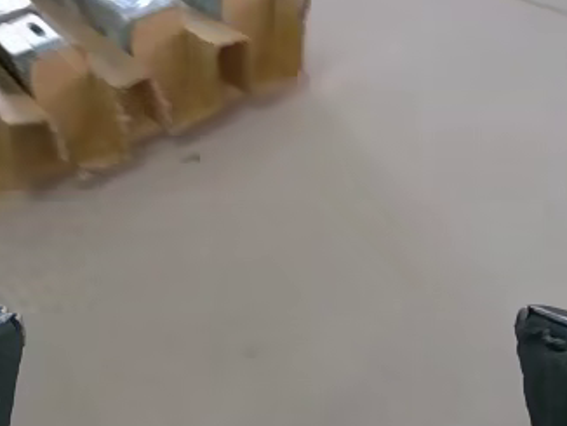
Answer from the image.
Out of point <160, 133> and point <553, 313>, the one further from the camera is point <160, 133>.
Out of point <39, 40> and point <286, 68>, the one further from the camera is point <286, 68>.
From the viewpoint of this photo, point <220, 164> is twenty-eight centimetres away.
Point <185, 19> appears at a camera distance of thirty centimetres.
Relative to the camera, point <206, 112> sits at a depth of twenty-nine centimetres.
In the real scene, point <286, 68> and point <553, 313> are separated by twenty-three centimetres, point to point.
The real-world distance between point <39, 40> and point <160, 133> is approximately six centimetres.
